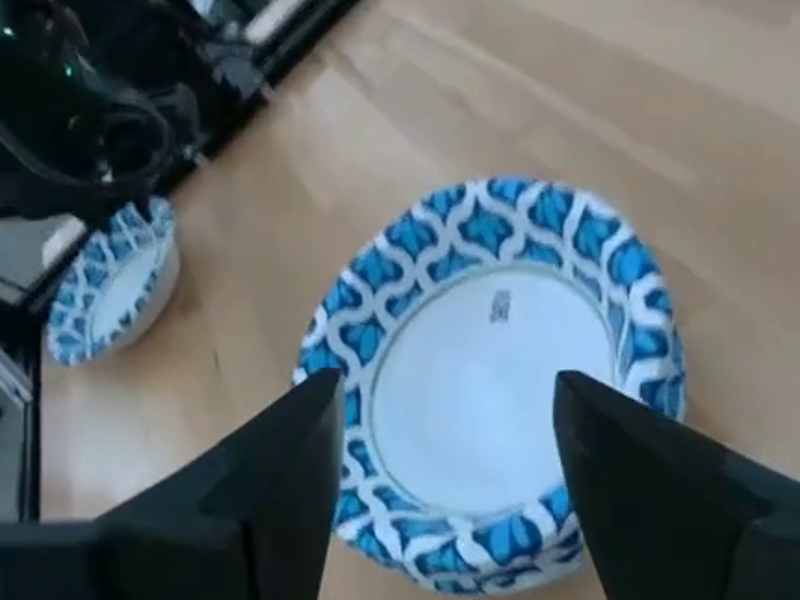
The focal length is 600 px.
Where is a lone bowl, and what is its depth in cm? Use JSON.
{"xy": [116, 285], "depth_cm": 66.3}
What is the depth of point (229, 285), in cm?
55.3
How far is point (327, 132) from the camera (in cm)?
58.4
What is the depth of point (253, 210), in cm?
59.1
